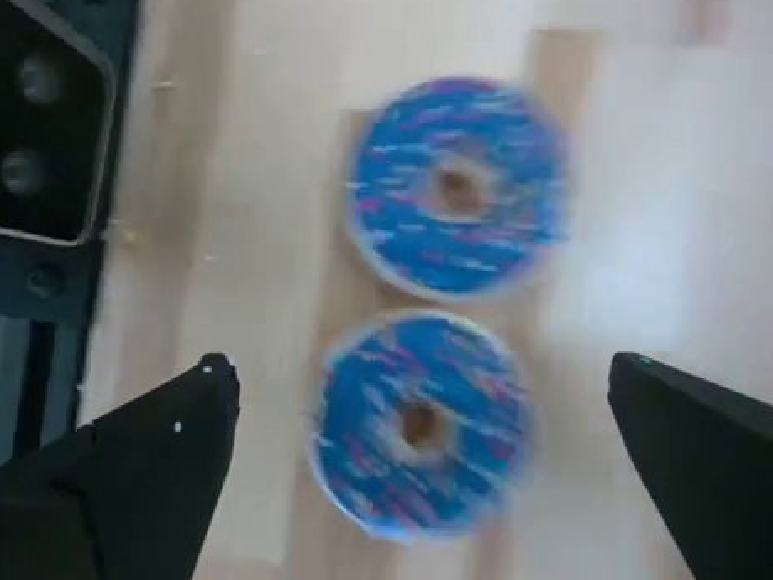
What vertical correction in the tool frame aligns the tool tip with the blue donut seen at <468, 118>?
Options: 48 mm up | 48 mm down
48 mm up
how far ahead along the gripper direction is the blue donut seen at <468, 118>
23 mm
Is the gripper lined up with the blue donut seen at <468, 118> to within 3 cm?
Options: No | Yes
No
